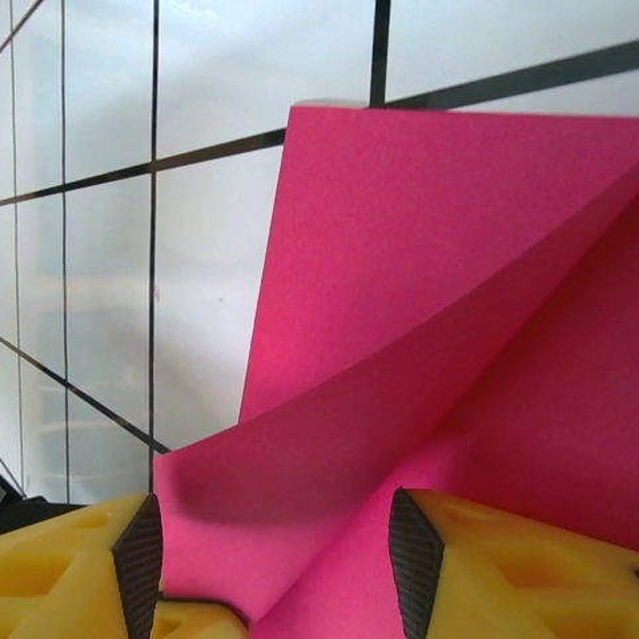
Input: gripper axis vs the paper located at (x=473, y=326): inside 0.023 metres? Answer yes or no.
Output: No
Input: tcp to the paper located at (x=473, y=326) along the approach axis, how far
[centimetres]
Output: ~1.0 centimetres
